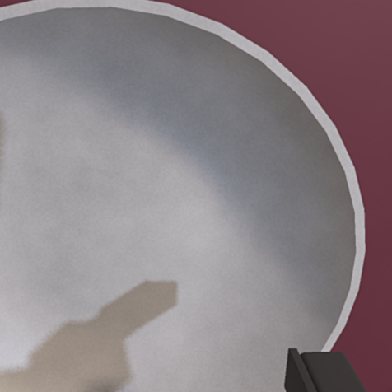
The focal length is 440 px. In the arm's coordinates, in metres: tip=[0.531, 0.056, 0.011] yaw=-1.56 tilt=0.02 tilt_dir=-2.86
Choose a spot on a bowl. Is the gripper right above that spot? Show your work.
Bowl: pixel (99, 205)
Where the gripper would land: (129, 236)
Error right in the picture ≈ -0.012 m
Error up in the picture ≈ 0.014 m
Picture right, in the arm's axes = (cos(yaw), sin(yaw)) = (cos(-1.56), sin(-1.56)) = (0.011, -1.000)
Picture up, in the arm's axes = (-sin(yaw), cos(yaw)) = (1.000, 0.011)
Move = error right × picture right + error up × picture up = -0.012 × (0.011, -1.000) + 0.014 × (1.000, 0.011) = (0.014, 0.012) m
Target = tip + move = (0.531, 0.056) + (0.014, 0.012) = (0.545, 0.068) m
Distance to move = √(0.014² + 0.012²) = 0.018 m
Lined up (within 0.02 m)? 0.018 < 0.02, so yes
